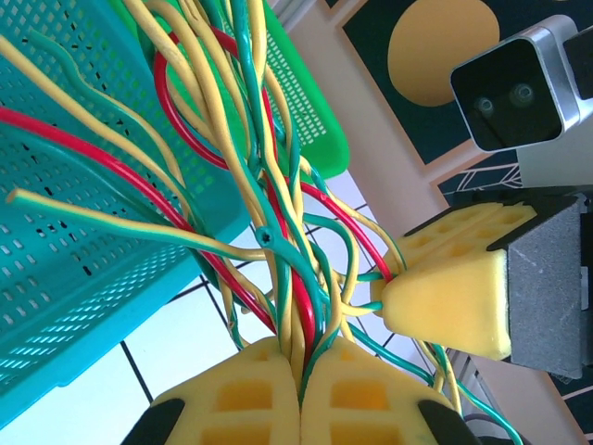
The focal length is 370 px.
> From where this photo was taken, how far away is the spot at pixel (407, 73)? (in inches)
The depth is 25.5 in.
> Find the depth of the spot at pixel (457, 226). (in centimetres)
Close to 14.3 cm.
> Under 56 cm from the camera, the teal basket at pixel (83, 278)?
Yes.
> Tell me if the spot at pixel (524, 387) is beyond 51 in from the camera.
No.
